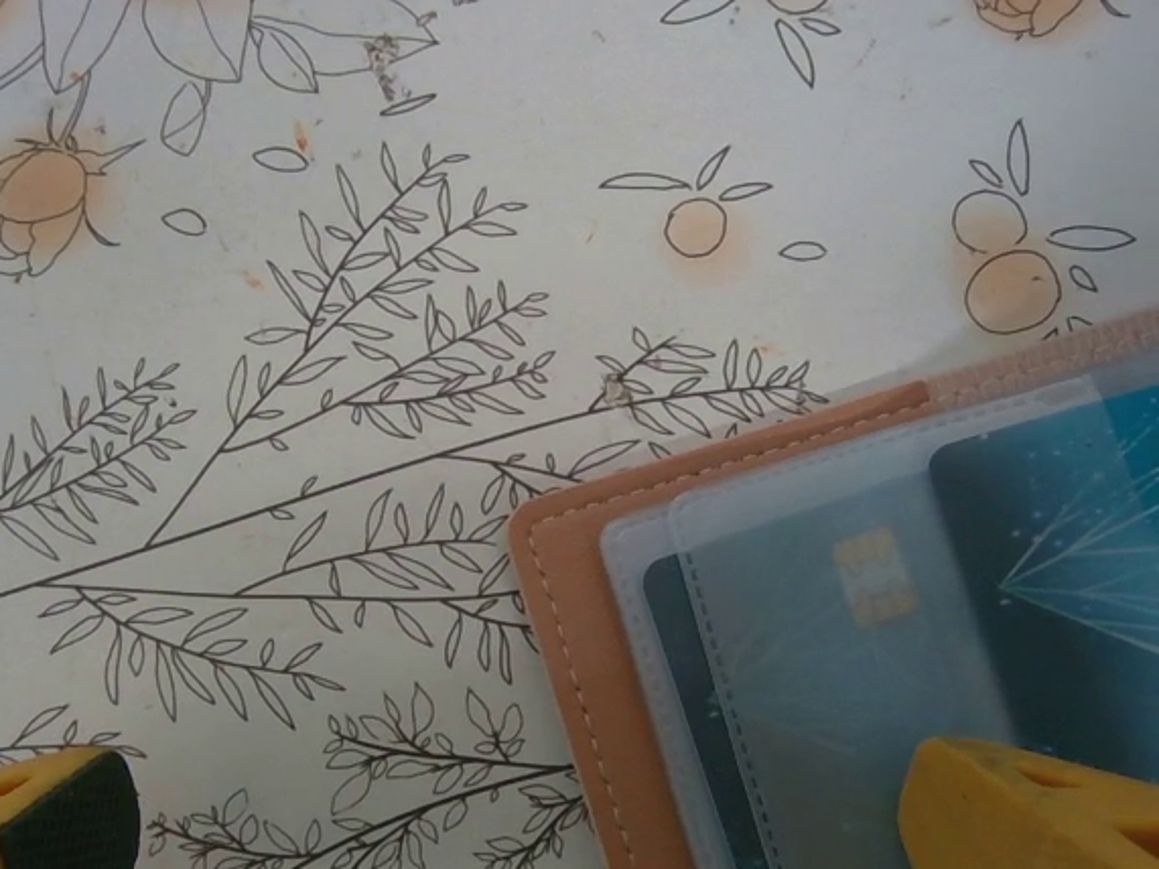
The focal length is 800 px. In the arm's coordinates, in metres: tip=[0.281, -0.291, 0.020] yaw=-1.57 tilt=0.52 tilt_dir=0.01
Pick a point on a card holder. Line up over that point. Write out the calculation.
Card holder: pixel (575, 610)
Where the gripper would land: (518, 758)
Offset right in the picture ≈ 0.008 m
Offset up in the picture ≈ 0.019 m
Picture right, in the arm's axes = (cos(yaw), sin(yaw)) = (cos(-1.57), sin(-1.57)) = (0.001, -1.000)
Picture up, in the arm's axes = (-sin(yaw), cos(yaw)) = (1.000, 0.001)
Move = offset right * picture right + offset up * picture up = 0.008 * (0.001, -1.000) + 0.019 * (1.000, 0.001) = (0.019, -0.008) m
Target = tip + move = (0.281, -0.291) + (0.019, -0.008) = (0.300, -0.299) m
Distance to move = sqrt(0.019^2 + (-0.008)^2) = 0.021 m
Lined up to begin with (within 0.02 m)? 0.021 >= 0.02, so no
